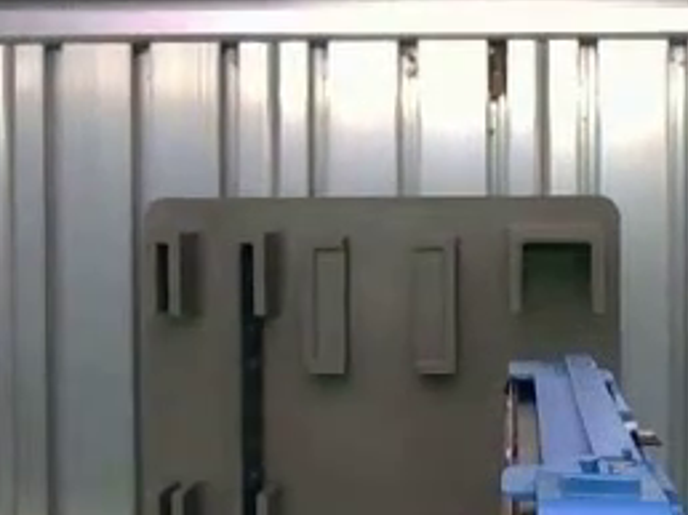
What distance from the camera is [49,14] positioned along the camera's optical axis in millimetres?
497

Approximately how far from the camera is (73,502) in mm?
506

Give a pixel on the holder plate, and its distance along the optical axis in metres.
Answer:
(372, 417), 0.470 metres

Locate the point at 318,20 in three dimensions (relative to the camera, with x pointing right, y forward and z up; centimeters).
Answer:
(-1.0, 47.6, 10.6)

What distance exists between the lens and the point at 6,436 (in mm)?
513

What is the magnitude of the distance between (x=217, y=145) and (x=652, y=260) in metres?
0.200

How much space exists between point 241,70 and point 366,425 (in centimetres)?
16.7

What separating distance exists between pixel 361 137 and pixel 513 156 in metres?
0.068

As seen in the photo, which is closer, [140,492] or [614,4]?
[614,4]

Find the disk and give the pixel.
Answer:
(582, 446)

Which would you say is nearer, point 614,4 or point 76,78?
point 614,4

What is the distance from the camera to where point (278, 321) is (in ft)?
1.557

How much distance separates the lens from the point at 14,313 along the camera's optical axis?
51.0 centimetres

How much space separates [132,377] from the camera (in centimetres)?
49.7

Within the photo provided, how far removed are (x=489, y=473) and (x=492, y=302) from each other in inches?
2.95

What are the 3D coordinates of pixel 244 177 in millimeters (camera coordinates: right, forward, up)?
(-43, 484, 36)

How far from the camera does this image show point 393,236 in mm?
464

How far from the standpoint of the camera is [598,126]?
0.457m
